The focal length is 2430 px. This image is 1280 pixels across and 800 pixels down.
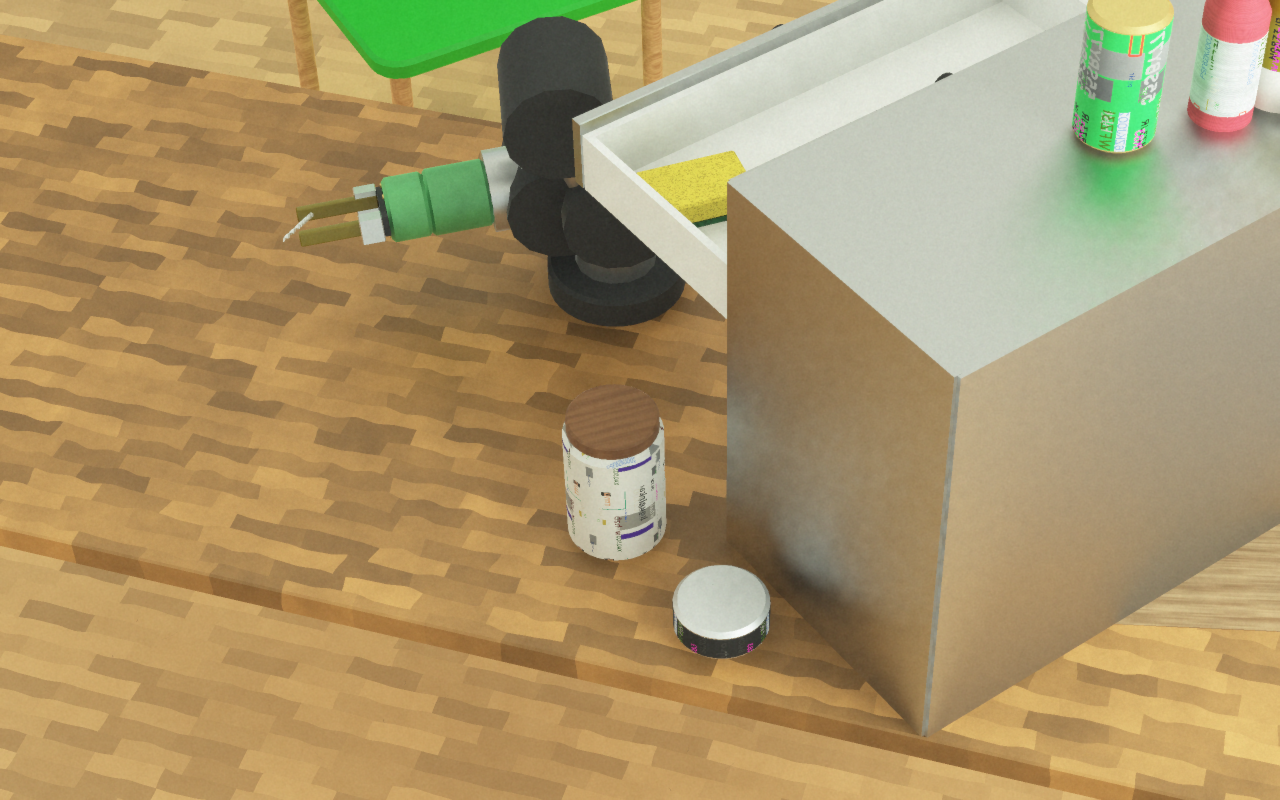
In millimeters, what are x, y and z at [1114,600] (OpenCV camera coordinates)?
(409, 173, 2099)

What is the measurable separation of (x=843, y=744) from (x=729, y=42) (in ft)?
4.716

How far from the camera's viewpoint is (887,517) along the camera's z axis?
1927mm

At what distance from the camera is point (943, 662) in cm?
198.2

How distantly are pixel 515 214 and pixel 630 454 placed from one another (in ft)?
1.171

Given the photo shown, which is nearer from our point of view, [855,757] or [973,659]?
[973,659]

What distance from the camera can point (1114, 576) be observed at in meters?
2.073

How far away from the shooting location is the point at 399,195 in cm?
234.8

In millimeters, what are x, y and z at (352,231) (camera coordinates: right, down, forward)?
(-277, -162, 2343)

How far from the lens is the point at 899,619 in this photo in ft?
6.511

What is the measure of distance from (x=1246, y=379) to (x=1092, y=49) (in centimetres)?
32.4

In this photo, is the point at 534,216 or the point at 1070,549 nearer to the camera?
the point at 1070,549

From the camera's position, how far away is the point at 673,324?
2416 millimetres

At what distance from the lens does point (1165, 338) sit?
1889 mm

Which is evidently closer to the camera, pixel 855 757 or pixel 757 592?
pixel 757 592

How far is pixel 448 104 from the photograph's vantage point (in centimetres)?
387.6

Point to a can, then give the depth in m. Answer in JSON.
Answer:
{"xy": [1121, 73], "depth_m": 1.869}

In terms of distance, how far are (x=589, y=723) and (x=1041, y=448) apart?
48.13 inches
